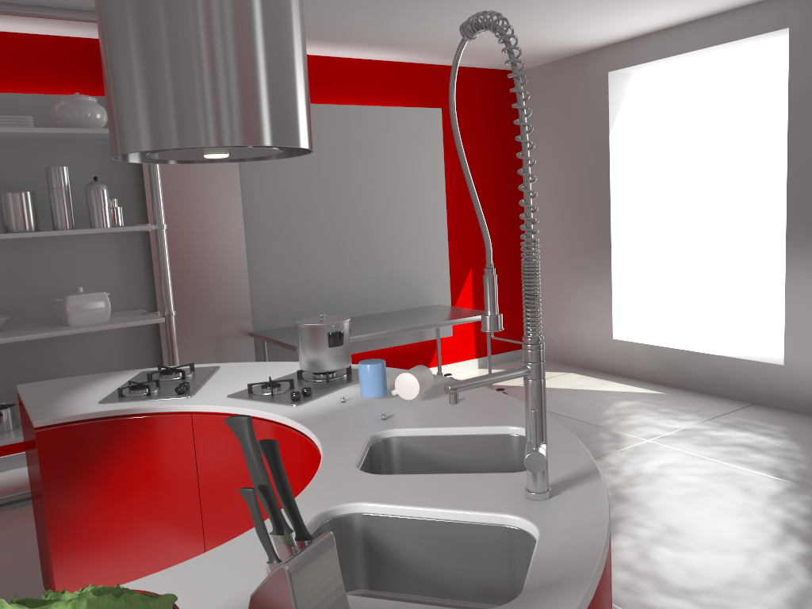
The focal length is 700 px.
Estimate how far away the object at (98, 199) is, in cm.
375.8
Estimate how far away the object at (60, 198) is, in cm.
370.2
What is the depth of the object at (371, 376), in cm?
209.5
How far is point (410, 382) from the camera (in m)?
2.012
